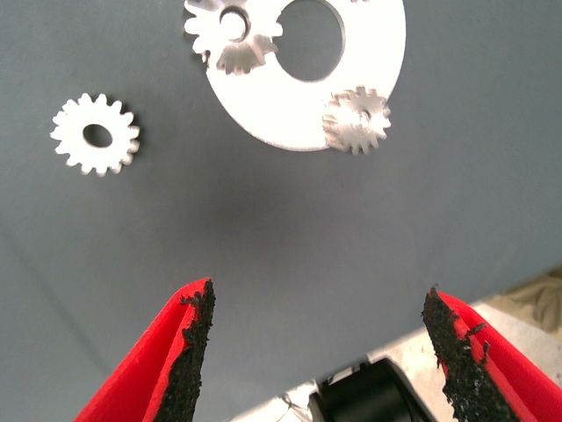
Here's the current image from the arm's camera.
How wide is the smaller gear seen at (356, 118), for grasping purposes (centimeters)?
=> It measures about 4.0 cm.
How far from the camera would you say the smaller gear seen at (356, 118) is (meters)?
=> Looks like 0.220 m.
